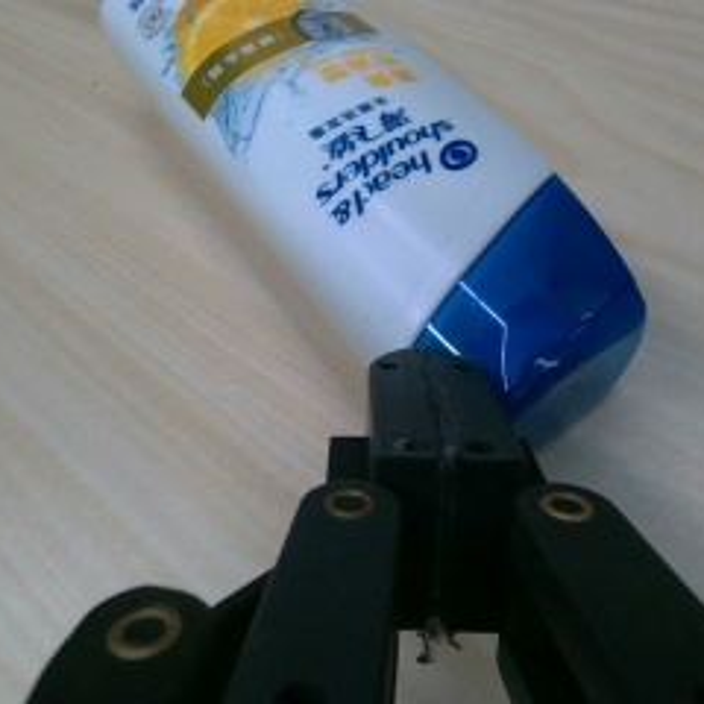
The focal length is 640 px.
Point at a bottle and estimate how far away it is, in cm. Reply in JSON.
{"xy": [450, 256], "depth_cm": 11.4}
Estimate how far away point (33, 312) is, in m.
0.172
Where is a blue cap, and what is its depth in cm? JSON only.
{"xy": [541, 315], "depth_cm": 10.6}
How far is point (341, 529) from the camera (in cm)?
6.6
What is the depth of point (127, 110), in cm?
20.5
